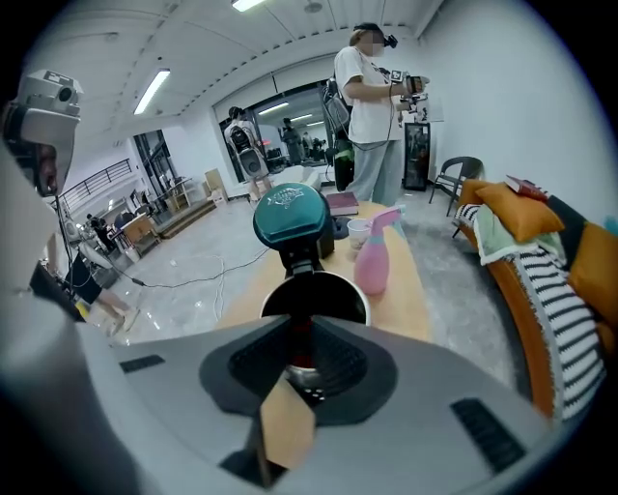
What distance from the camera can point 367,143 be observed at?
0.76 metres

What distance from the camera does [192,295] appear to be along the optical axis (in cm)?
108.1

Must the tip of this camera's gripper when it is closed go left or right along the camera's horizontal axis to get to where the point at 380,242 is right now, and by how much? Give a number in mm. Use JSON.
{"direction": "right", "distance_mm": 157}

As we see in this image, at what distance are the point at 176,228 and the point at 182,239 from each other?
707 mm

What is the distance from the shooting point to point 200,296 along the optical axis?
1.06 metres

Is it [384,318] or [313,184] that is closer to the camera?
[384,318]

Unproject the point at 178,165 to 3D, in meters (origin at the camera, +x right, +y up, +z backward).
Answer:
(-3.827, 2.484, -3.279)

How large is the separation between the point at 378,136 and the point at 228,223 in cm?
233.8

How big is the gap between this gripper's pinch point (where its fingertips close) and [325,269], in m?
0.33

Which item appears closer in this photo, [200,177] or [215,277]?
[215,277]

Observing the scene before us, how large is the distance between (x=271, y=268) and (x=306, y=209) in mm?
372

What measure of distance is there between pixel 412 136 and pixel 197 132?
15.278 feet

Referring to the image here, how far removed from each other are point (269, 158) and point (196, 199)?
2758 millimetres

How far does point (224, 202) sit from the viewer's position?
360.8 cm

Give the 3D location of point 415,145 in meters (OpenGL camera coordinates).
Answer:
(1.664, 1.505, -1.580)

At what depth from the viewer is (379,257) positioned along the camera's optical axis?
27.0 cm

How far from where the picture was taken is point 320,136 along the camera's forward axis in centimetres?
257.6

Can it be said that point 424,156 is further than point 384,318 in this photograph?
Yes

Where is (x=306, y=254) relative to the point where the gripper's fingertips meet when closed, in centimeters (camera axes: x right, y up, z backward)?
(1.0, 4.5, -4.8)

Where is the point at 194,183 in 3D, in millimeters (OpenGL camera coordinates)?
(-3253, 1910, -3557)

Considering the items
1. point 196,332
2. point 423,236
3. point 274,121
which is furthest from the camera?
point 274,121

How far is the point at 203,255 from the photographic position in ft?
5.24

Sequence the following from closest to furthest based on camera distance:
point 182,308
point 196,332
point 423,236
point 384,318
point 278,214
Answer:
point 278,214 < point 384,318 < point 196,332 < point 182,308 < point 423,236

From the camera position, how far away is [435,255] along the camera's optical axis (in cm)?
92.0

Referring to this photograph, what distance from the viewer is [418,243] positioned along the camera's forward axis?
1076mm

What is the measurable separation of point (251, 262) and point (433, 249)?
159.7 centimetres

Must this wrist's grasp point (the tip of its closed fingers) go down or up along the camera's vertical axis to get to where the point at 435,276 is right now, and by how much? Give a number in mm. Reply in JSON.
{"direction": "down", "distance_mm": 151}
